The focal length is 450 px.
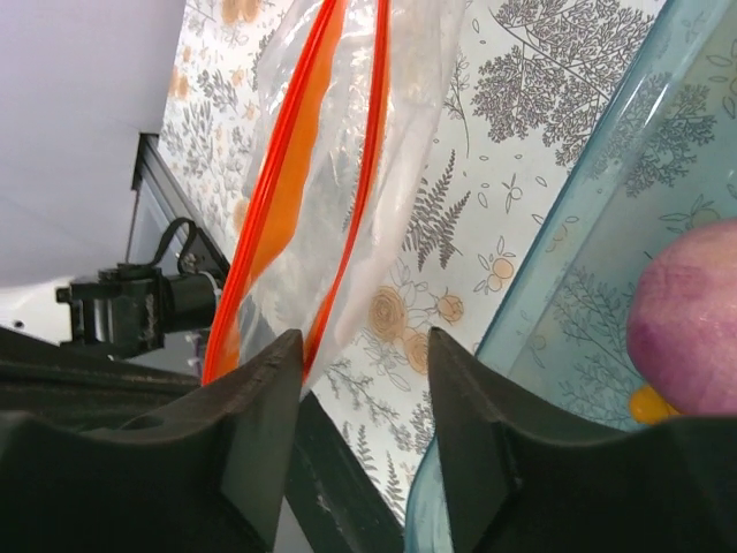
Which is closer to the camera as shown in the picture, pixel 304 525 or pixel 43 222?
pixel 304 525

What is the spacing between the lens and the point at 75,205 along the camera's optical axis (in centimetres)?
65.8

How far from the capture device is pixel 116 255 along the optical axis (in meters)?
0.753

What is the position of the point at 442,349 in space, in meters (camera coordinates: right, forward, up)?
(0.020, 0.123, -0.018)

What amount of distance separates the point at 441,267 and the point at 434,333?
14.6 centimetres

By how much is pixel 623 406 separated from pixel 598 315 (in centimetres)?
4.4

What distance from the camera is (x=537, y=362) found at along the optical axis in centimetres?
24.1

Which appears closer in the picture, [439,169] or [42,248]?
[439,169]

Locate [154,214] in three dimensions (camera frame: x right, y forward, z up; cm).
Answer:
(-30.8, 64.9, 9.6)

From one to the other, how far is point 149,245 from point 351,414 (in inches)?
18.84

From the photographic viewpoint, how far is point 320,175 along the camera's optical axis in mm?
363

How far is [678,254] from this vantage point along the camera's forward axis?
15.0 cm

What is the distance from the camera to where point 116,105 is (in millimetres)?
601

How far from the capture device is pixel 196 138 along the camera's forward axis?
0.532m

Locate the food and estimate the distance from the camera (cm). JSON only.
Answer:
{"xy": [697, 324], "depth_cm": 13.4}

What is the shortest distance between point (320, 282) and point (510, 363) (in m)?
0.226

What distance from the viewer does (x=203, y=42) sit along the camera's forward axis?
0.504m
